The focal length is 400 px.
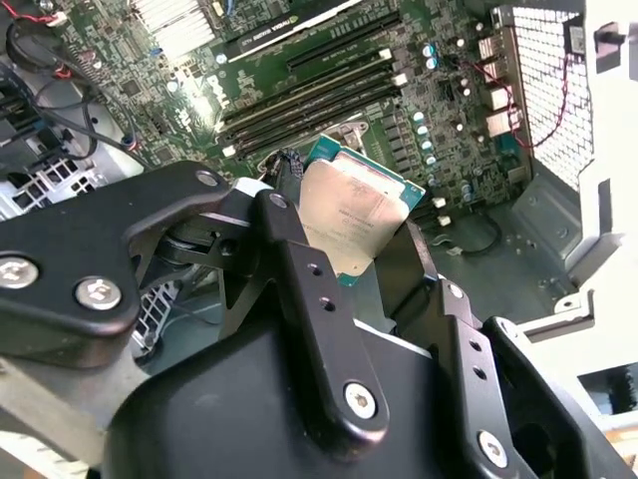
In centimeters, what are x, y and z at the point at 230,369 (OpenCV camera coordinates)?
(-1.4, 2.2, 6.6)

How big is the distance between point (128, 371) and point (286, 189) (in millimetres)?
78

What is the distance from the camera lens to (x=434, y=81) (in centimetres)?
31.2

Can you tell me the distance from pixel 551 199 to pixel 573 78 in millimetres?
95

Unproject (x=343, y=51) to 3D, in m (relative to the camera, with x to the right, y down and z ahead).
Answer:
(0.020, -0.142, 0.302)

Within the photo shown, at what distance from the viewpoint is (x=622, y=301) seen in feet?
0.774

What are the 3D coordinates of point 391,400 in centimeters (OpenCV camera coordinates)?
(1.4, 3.2, 7.7)

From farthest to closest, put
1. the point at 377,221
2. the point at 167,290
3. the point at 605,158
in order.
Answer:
the point at 167,290 > the point at 605,158 > the point at 377,221

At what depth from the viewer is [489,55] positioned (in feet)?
0.944

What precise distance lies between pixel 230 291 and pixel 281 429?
0.186 feet

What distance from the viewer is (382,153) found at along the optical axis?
1.131ft

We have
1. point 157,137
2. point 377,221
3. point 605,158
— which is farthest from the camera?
point 157,137

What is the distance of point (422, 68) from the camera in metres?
0.307

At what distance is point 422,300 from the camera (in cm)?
12.6

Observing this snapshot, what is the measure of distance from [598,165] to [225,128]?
0.846 feet

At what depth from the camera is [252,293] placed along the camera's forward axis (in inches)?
3.90

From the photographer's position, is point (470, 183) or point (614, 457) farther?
point (470, 183)

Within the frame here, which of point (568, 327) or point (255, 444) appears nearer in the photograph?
point (255, 444)

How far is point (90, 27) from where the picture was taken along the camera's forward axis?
295 millimetres

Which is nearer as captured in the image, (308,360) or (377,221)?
(308,360)

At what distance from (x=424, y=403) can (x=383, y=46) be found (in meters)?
0.284

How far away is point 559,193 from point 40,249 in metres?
0.303

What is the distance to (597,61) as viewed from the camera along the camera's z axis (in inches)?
6.52
